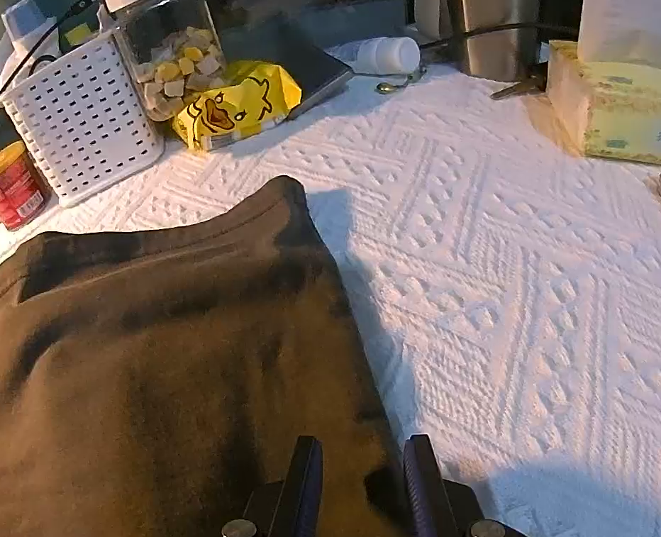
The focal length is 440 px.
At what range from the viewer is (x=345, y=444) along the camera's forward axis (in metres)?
0.131

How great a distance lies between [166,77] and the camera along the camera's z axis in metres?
0.273

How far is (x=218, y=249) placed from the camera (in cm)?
20.2

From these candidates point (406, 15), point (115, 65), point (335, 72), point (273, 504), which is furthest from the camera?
point (406, 15)

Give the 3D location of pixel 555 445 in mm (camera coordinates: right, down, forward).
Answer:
(74, 57, 122)

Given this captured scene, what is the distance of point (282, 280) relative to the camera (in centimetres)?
18.1

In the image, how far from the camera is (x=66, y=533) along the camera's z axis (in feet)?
0.385

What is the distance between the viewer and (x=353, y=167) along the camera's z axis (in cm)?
25.0

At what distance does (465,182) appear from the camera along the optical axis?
222 mm

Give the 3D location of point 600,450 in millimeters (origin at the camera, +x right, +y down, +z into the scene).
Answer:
(90, 58, 116)

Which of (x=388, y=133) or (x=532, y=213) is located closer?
(x=532, y=213)

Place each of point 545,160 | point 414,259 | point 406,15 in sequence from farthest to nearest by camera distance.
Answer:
point 406,15 > point 545,160 > point 414,259

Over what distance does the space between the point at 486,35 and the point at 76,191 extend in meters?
0.336

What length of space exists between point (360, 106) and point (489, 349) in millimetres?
216

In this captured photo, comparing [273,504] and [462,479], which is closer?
[273,504]

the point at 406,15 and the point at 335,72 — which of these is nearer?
the point at 335,72

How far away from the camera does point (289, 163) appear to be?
0.879 ft

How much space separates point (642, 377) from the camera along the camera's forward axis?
5.09 inches

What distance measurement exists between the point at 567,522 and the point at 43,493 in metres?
0.192

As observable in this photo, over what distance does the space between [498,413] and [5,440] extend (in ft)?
0.697

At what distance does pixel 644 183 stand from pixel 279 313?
0.694 feet

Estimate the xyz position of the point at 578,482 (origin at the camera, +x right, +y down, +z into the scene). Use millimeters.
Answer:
(79, 66, 111)

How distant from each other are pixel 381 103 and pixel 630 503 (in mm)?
287
